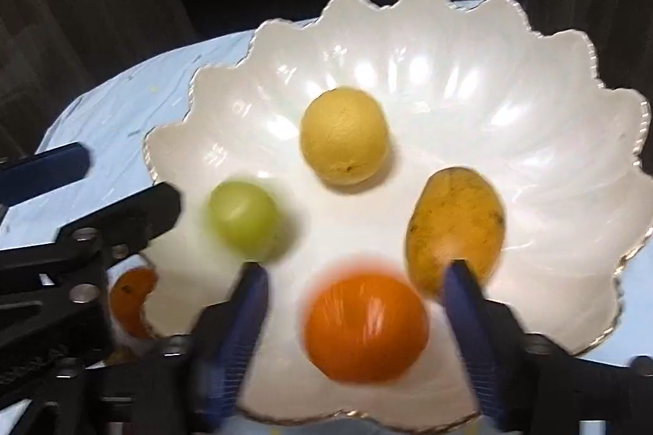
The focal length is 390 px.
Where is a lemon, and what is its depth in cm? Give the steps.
Position in the image: (343, 128)
Opposite edges: (328, 91), (358, 182)
Size in the image = sqrt((358 - 328)**2 + (182 - 91)**2) = 96 px
True size ~ 5.5 cm
Depth = focal length * true size / size in the image = 390 * 5.5 / 96 = 22.3 cm
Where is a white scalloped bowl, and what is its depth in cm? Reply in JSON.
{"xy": [471, 88], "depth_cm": 26.3}
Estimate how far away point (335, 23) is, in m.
0.285
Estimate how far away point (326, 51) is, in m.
0.287
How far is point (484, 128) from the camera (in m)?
0.252
